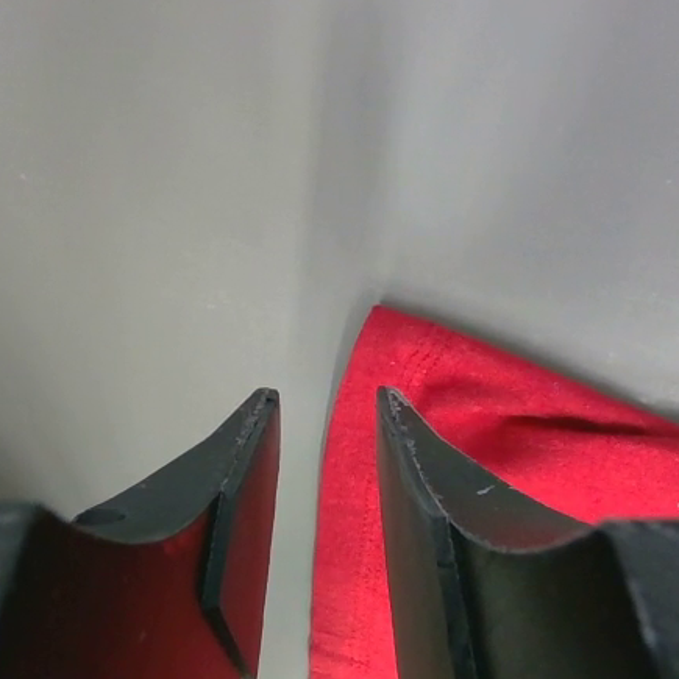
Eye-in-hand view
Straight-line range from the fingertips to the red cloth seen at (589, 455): 3.4 inches.
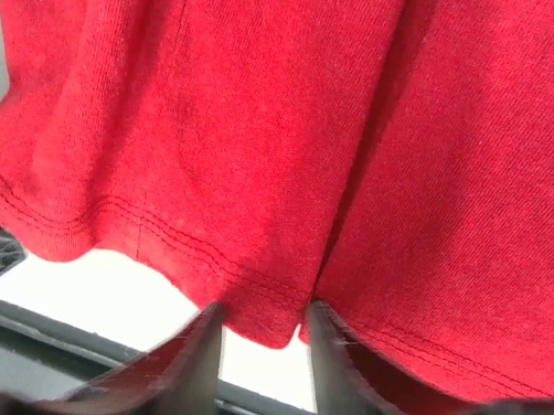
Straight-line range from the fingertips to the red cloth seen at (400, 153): 2.7 inches.
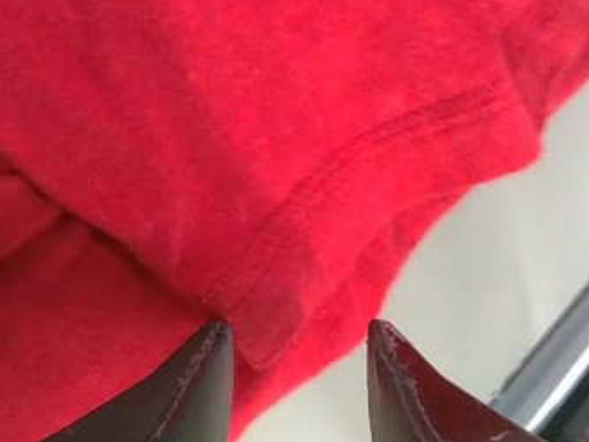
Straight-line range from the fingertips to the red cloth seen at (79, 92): 2.7 inches.
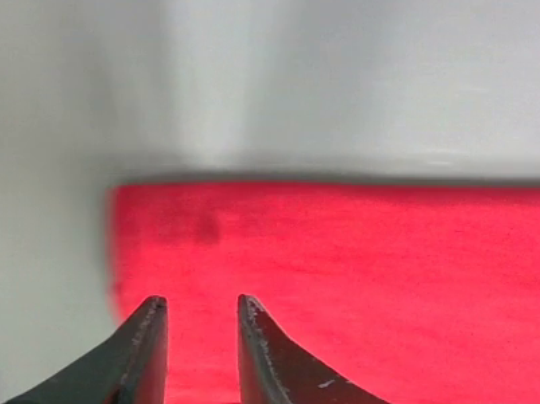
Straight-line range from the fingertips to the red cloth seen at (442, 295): 3.6 inches.
